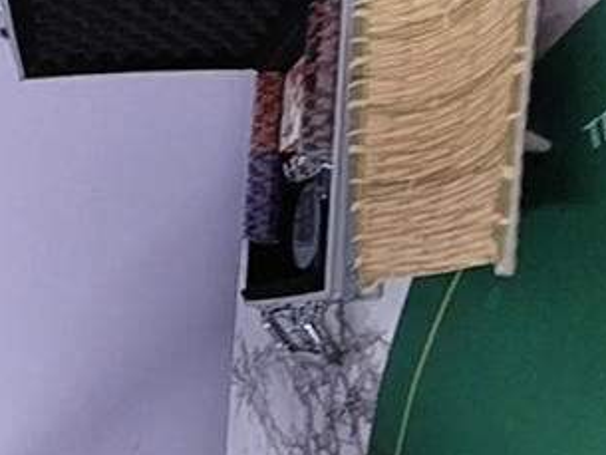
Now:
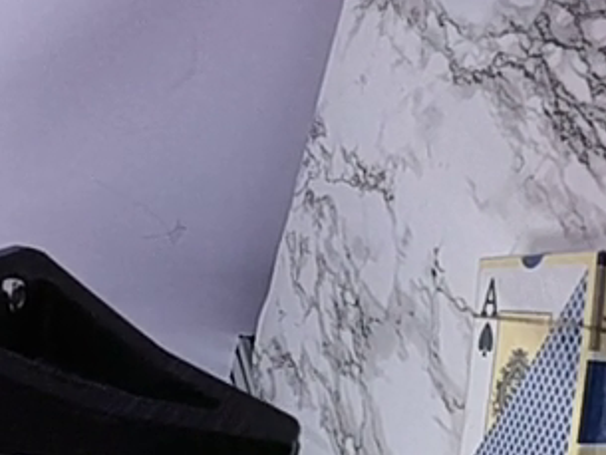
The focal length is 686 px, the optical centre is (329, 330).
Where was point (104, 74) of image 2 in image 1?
[79, 454]
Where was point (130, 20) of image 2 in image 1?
[90, 416]
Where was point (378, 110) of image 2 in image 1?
out of view
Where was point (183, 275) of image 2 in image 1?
out of view
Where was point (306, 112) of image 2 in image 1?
out of view
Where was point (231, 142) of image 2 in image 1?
out of view
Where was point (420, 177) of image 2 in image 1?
out of view
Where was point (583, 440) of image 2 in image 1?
out of view
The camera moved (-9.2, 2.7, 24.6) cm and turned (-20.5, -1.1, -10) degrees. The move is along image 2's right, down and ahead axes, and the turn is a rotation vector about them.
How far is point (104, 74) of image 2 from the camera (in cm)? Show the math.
Same point in image 1: (79, 454)
Lens distortion: too large to triangulate
Depth by eye ≈ 50.3 cm
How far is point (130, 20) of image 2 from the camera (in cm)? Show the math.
Same point in image 1: (90, 416)
Lens distortion: too large to triangulate
Depth by eye ≈ 48.4 cm
